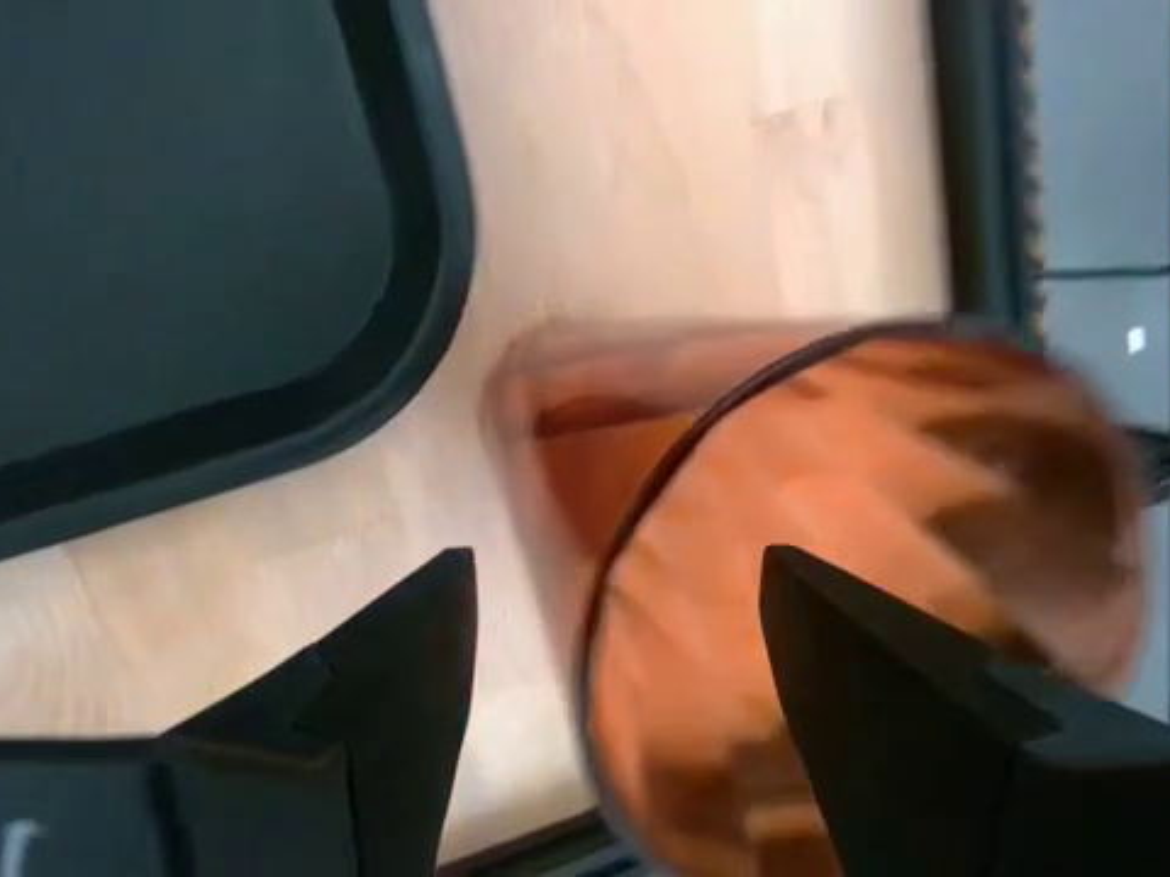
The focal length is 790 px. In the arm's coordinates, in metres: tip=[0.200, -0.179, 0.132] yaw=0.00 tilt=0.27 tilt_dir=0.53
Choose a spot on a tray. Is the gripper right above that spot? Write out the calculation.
Tray: pixel (115, 203)
Where the gripper would land: (477, 407)
Gap right in the picture ≈ -0.093 m
Gap up in the picture ≈ 0.057 m
Picture right, in the arm's axes = (cos(yaw), sin(yaw)) = (cos(0.00), sin(0.00)) = (1.000, 0.000)
Picture up, in the arm's axes = (-sin(yaw), cos(yaw)) = (0.000, 1.000)
Move = gap right × picture right + gap up × picture up = -0.093 × (1.000, 0.000) + 0.057 × (0.000, 1.000) = (-0.093, 0.057) m
New position = tip + move = (0.200, -0.179) + (-0.093, 0.057) = (0.107, -0.122) m
Length of the move = √((-0.093)² + 0.057²) = 0.109 m
Lined up (within 0.02 m)? 0.109 ≥ 0.02, so no
